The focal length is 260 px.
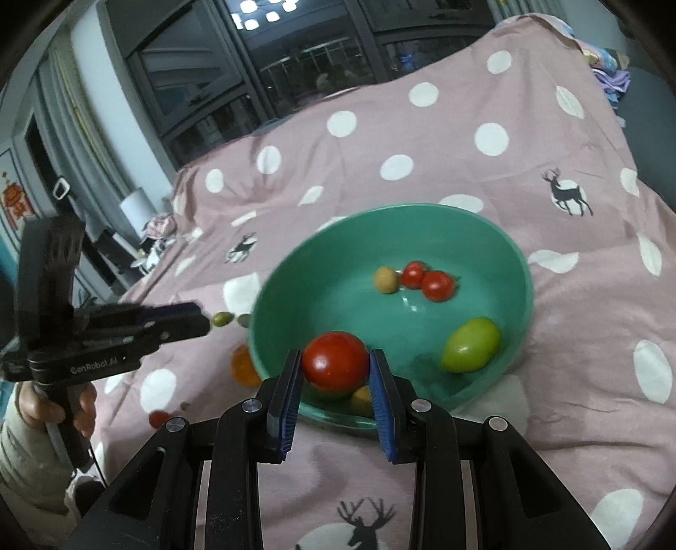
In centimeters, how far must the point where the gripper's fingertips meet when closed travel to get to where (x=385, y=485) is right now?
9.3

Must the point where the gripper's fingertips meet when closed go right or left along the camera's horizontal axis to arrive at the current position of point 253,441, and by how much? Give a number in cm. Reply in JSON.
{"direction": "left", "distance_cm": 2.7}

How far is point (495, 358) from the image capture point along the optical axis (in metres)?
0.156

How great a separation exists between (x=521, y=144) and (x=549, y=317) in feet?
1.137

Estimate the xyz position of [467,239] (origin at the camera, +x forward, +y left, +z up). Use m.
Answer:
(0.208, -0.117, 0.044)

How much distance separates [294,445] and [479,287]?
19.9cm

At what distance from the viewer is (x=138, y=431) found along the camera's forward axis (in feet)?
0.757

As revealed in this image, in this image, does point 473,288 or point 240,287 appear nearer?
point 473,288

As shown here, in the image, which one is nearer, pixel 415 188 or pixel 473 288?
pixel 473 288

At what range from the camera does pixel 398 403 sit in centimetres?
8.1

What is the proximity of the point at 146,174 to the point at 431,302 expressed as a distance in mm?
1660

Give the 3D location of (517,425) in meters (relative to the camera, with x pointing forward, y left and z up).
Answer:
(0.132, -0.128, -0.096)

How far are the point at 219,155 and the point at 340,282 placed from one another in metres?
0.603

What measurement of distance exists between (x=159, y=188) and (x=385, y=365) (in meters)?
1.658

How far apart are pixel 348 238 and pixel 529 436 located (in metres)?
0.244

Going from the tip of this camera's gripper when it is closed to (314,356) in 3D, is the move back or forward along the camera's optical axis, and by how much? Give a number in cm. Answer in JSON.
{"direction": "back", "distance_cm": 1.8}

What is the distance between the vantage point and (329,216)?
1.494 ft

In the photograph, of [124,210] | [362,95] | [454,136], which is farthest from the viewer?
[124,210]

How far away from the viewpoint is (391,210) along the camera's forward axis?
0.246 metres

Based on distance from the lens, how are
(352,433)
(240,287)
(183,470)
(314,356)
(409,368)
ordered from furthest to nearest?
(240,287), (409,368), (352,433), (314,356), (183,470)

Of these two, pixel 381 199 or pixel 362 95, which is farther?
pixel 362 95

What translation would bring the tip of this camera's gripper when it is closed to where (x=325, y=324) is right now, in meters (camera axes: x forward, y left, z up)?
(0.130, 0.011, 0.002)

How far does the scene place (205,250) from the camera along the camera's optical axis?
56.1 cm

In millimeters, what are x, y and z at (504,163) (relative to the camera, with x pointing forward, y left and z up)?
(355, -302, 224)

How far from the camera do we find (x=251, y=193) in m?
0.638

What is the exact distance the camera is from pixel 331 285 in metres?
0.277

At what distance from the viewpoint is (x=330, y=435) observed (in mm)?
147
